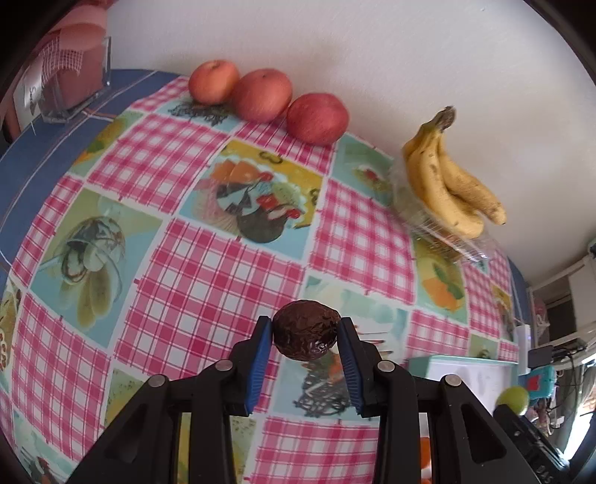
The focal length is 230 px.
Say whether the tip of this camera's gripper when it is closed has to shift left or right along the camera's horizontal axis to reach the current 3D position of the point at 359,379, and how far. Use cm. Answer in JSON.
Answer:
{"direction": "right", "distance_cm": 2.0}

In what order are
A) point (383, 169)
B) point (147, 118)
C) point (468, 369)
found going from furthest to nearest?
point (383, 169) > point (468, 369) > point (147, 118)

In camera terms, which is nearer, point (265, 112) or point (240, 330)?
point (240, 330)

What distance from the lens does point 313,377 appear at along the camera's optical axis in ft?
0.545

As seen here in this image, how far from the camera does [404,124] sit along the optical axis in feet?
0.937

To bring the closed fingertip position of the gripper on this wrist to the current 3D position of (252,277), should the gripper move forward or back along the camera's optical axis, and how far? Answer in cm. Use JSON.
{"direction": "forward", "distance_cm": 4.8}

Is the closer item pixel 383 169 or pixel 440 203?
pixel 440 203

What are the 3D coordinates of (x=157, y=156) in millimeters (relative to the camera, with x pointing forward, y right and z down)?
(182, -149, -108)

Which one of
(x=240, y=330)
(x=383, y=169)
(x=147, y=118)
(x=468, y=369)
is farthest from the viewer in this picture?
(x=383, y=169)

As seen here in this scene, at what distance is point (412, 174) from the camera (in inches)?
8.60

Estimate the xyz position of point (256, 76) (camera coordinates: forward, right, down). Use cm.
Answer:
(20.5, -5.5, -22.5)

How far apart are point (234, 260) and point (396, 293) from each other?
0.525 feet

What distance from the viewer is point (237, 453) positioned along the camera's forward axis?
0.121 m

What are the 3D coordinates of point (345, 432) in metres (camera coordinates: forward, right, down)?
(0.154, 0.037, 0.146)

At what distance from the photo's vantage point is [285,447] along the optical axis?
0.135 meters

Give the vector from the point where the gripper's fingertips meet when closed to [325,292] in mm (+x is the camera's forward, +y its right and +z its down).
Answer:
(64, 21, -8)

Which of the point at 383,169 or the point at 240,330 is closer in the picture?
the point at 240,330

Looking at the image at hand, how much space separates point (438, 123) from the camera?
0.193 m

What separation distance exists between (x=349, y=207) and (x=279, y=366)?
17.8 cm

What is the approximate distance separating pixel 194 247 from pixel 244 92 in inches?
7.76

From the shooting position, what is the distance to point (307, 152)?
0.867 ft

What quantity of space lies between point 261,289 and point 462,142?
0.382 m

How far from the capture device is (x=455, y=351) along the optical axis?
226 mm

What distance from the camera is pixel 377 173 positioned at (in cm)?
30.2

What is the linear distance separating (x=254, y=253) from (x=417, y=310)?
18.0 cm

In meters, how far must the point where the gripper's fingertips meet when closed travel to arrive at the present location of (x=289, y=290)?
0.056

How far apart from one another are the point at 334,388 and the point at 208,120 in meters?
0.321
